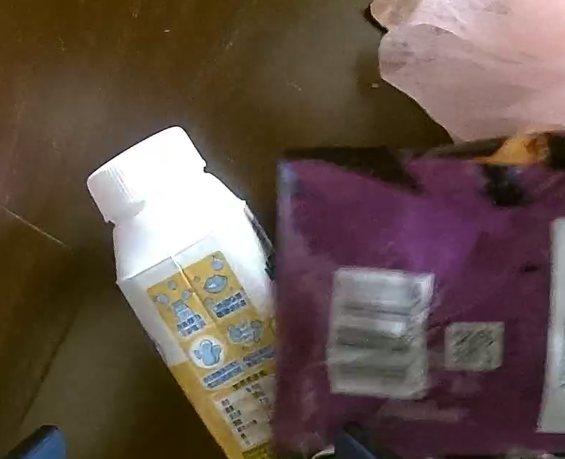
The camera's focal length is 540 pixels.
Give me the range from the camera to the spot at pixel [11, 290].
21.0 centimeters.
how far is the spot at pixel [373, 9] from the spot at pixel [220, 22] in real life
5.7 centimeters.
The spot at pixel [199, 32] to the spot at pixel [246, 176], how far?
5.7 centimeters.
